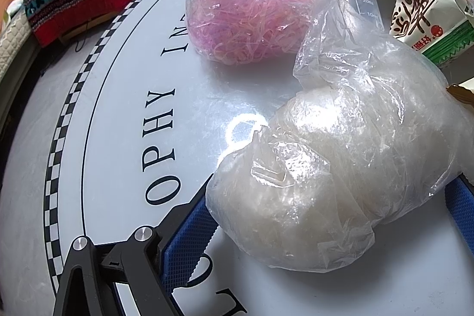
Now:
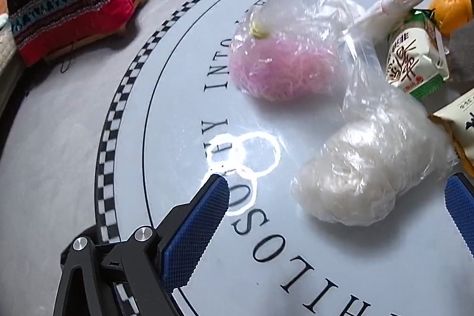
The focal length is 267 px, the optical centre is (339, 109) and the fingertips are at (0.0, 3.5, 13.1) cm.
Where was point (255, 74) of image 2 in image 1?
[204, 27]
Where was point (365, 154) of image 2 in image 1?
[316, 149]
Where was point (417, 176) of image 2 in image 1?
[421, 192]
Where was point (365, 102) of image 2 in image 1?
[336, 57]
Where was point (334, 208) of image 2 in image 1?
[255, 239]
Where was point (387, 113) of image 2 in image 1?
[373, 76]
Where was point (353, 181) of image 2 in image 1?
[289, 197]
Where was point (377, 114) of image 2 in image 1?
[352, 77]
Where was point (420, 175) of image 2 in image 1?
[429, 190]
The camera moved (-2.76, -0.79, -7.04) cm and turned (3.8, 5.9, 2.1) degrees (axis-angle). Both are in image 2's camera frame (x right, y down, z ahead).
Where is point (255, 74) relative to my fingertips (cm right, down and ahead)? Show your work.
Same point in image 1: (204, 27)
Lens distortion: too large to triangulate
Depth ≈ 19.8 cm
Right of the camera ≈ -6.4 cm
Down from the camera ≈ -2.7 cm
Offset = (right, down, depth) − fingertips = (-6.4, -2.7, 19.8) − (0.0, 3.5, 13.1) = (-6.4, -6.2, 6.7) cm
Between the fingers? no
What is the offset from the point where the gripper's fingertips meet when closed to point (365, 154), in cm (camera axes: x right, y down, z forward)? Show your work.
Same point in image 1: (316, 149)
Lens distortion: small
Corrected for the turn = (316, 149) rotated by (-3.8, -5.9, -2.1) degrees = (289, 169)
Shift in x = 289 − 365 = -76 px
Pixels from centre = 289 − 339 = -50 px
Depth = (focal length × move right − pixels from centre × move ahead) / shift = (267 × (-2.76) − (-50) × (-7.04)) / (-76) = (-736.92 − 352) / (-76) = -1088.92 / (-76) = 14.3 cm
Right of the camera = (x − centre x) × depth / focal length = (365 − 339) × 14.3 / 267 = 1.4 cm
Down from the camera = (y − centre y) × depth / focal length = (154 − 109) × 14.3 / 267 = 2.4 cm
Offset = (right, down, depth) − fingertips = (1.4, 2.4, 14.3) − (0.0, 3.5, 13.1) = (1.4, -1.1, 1.2) cm
Between the fingers? maybe
